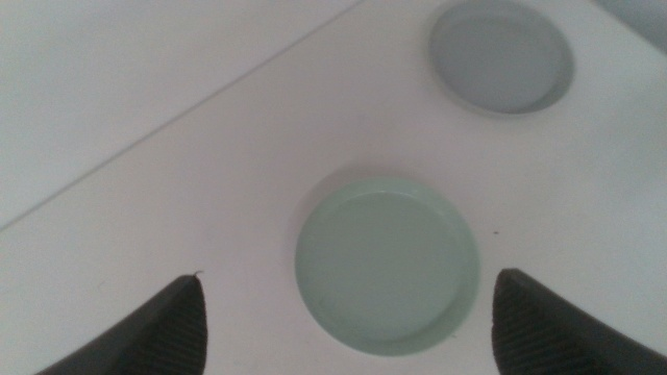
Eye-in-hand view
- lateral correction for the green bowl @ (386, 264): right
- tool tip to the green bowl along axis (centimetres): 33
